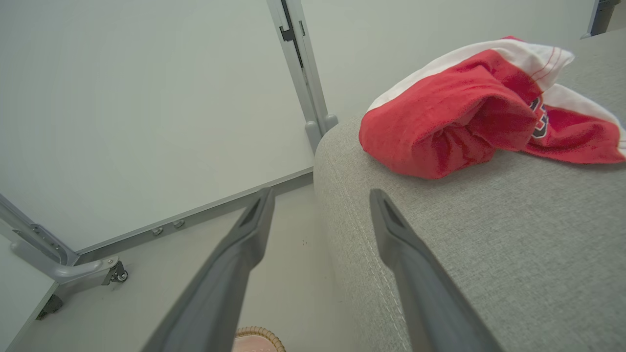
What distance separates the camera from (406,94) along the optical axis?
21.7 cm

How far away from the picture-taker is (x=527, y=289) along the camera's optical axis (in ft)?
0.45

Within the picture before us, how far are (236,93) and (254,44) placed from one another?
0.14 meters

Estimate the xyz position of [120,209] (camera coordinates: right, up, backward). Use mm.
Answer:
(-639, -111, -781)

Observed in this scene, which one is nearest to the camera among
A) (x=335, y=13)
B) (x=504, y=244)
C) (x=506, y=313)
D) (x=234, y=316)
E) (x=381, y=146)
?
(x=234, y=316)

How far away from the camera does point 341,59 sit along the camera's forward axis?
67.5 centimetres

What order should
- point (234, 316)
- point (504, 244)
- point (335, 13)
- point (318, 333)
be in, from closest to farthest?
point (234, 316), point (504, 244), point (318, 333), point (335, 13)

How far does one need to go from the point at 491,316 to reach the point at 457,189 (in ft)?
0.34

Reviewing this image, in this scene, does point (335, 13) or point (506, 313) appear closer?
point (506, 313)

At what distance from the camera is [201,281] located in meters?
0.07

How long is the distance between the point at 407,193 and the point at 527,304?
4.64 inches

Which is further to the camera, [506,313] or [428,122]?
[428,122]

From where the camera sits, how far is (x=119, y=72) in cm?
58.8

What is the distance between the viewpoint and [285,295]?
56.7 centimetres

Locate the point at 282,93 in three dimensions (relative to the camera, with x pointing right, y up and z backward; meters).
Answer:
(-0.086, 0.238, -0.697)

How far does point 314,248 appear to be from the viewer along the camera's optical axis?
65.0 cm

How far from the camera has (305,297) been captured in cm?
54.7

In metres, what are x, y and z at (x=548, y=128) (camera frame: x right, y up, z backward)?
(0.197, 0.039, -0.193)

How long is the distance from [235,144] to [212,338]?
0.74 meters

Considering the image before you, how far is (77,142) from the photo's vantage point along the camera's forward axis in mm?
649

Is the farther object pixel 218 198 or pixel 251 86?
pixel 218 198

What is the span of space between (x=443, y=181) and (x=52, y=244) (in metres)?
1.17
